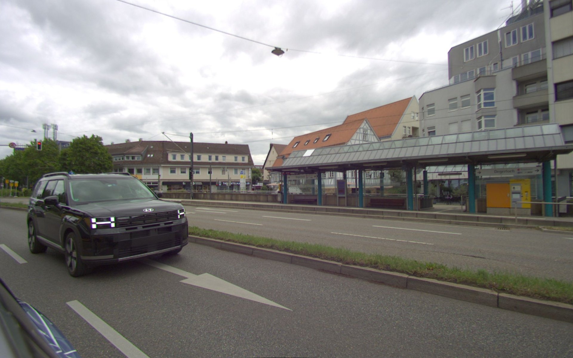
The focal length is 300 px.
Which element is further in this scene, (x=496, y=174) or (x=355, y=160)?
(x=355, y=160)

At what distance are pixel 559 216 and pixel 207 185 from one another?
196 feet

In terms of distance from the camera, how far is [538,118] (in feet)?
106

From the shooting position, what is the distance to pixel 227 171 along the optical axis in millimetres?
68452

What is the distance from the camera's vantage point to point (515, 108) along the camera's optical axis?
3035 cm

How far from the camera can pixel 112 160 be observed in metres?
59.0

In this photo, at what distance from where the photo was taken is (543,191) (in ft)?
54.3

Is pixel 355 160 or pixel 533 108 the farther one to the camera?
pixel 533 108

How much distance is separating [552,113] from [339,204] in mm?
21610

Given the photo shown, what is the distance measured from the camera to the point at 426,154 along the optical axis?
19.9 meters

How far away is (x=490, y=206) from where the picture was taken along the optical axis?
17.3 meters

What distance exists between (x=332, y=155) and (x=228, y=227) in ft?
53.1

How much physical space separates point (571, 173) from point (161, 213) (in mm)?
36653

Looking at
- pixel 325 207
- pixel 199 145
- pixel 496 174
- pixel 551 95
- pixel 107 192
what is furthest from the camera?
pixel 199 145

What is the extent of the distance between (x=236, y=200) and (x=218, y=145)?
44967mm

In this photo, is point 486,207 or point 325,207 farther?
point 325,207

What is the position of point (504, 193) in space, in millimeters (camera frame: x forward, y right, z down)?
(16945, 12675, 841)

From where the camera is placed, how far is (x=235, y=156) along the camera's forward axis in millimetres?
69455

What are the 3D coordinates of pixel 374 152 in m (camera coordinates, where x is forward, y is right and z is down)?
(22.98, 7.09, -1.95)

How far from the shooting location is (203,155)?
66.9 meters

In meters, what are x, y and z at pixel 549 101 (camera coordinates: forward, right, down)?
(28.49, 25.59, -7.10)

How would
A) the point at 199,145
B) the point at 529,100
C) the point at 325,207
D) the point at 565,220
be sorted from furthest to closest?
the point at 199,145 > the point at 529,100 > the point at 325,207 > the point at 565,220

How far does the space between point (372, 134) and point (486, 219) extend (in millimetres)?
31468
